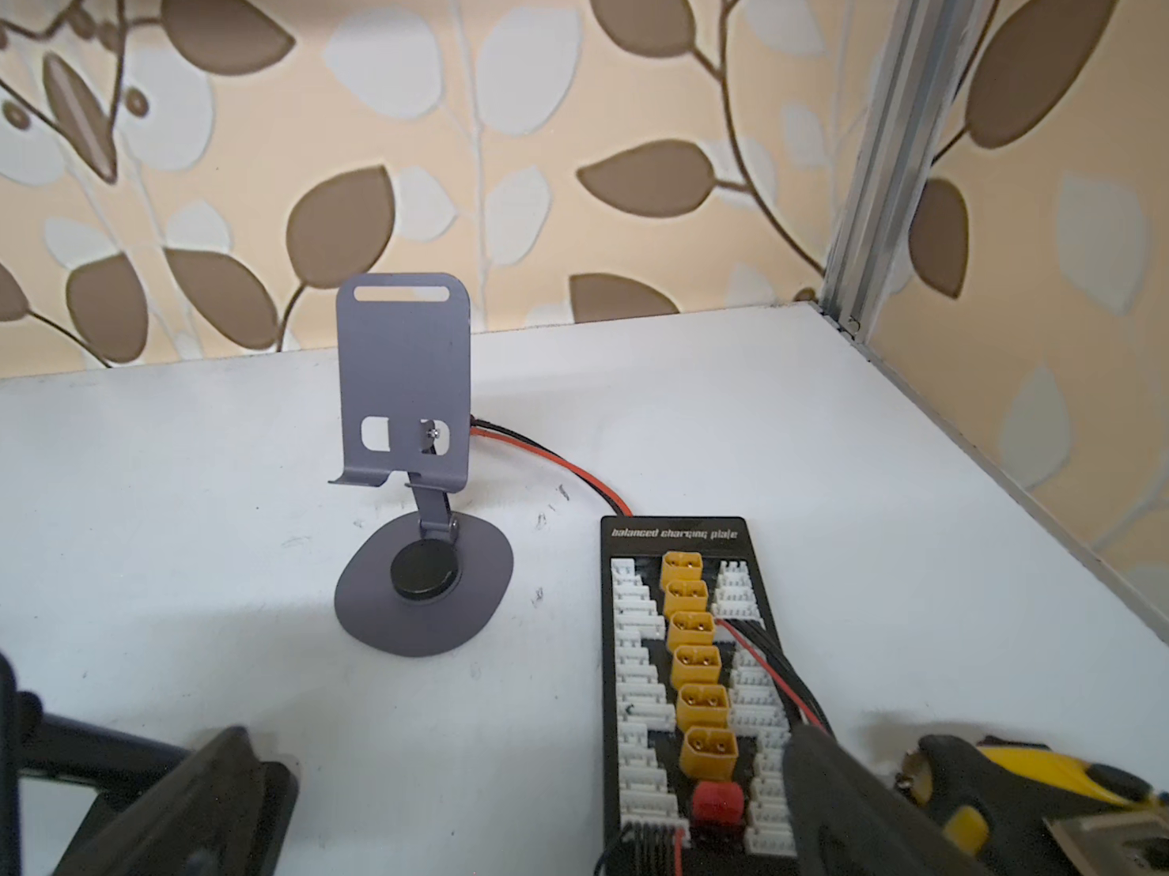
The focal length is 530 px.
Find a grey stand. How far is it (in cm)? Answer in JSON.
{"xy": [421, 586], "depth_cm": 24.9}
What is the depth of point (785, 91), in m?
0.395
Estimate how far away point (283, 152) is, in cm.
40.7
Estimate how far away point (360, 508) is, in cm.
30.4
